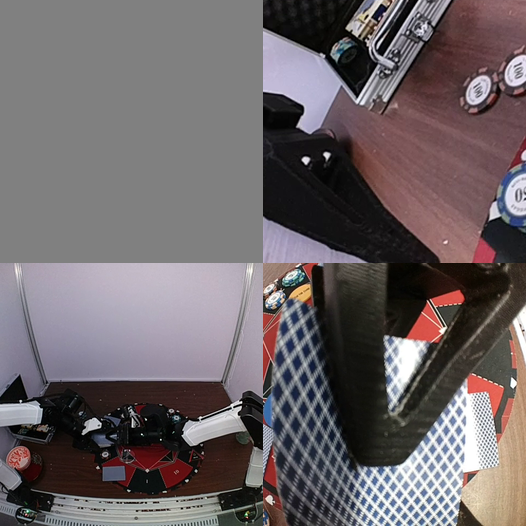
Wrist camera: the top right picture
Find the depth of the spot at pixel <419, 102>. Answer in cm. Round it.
I'd say 35 cm.

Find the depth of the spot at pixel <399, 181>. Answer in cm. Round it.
I'd say 33 cm.

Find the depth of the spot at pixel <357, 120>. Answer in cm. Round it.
I'd say 44 cm.

